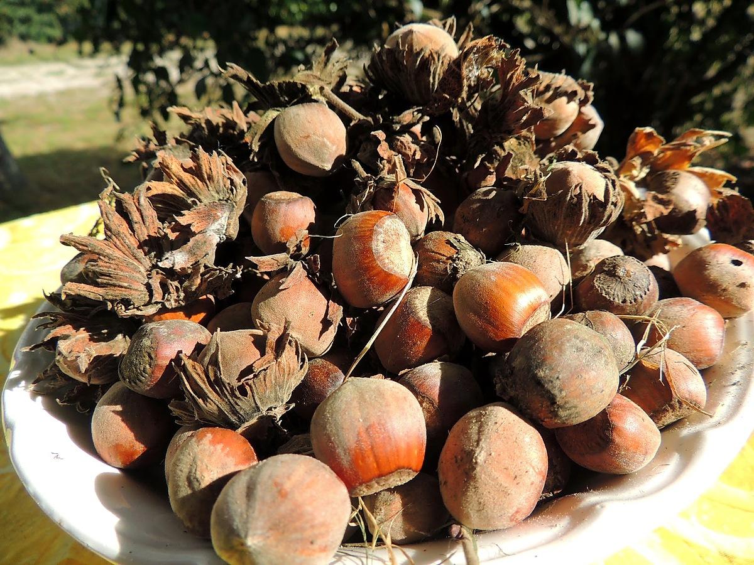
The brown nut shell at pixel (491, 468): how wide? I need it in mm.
Approx. 20mm.

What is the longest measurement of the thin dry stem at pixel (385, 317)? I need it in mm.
Approx. 27mm.

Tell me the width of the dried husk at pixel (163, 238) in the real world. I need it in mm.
Approx. 30mm.

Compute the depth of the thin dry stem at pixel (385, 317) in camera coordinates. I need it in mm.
Approx. 142mm.

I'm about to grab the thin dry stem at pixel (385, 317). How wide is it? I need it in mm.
Approx. 1mm.

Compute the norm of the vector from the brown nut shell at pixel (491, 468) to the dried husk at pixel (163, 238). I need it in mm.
Approx. 76mm.

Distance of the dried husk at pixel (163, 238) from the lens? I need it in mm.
Approx. 151mm.

